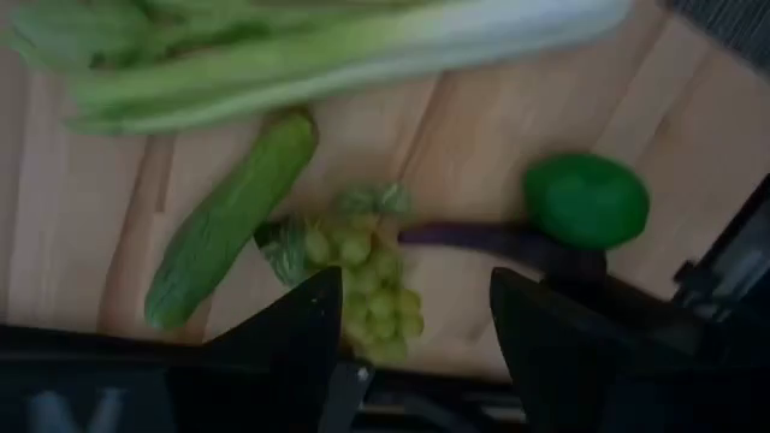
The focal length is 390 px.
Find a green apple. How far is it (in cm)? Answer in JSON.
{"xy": [586, 199], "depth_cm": 25.7}
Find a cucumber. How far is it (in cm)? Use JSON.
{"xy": [230, 223], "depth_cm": 21.6}
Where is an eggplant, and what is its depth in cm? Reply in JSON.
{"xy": [481, 236], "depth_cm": 29.3}
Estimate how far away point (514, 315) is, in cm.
9.3
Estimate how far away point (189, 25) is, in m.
0.190
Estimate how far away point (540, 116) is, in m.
0.273
